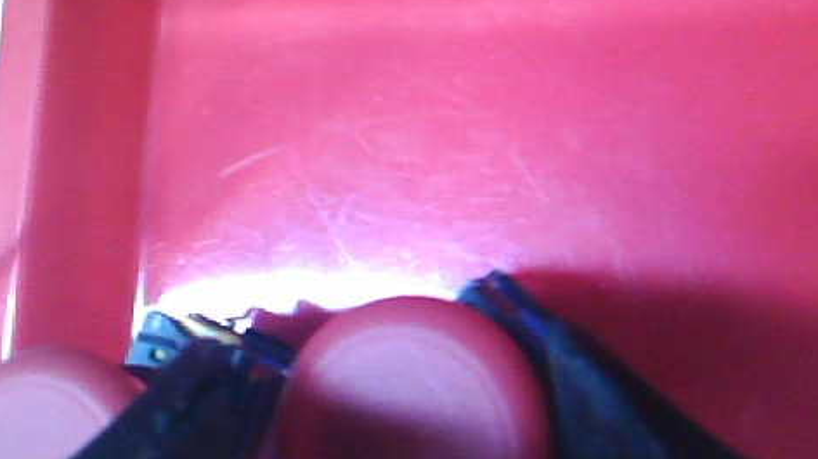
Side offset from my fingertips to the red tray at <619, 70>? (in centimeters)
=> 4.9 centimeters to the right.
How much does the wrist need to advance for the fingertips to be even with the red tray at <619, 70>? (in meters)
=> 0.086 meters.
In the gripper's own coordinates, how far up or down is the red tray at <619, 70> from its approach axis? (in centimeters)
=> 2.4 centimeters up.
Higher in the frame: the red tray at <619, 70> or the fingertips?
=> The red tray at <619, 70>.
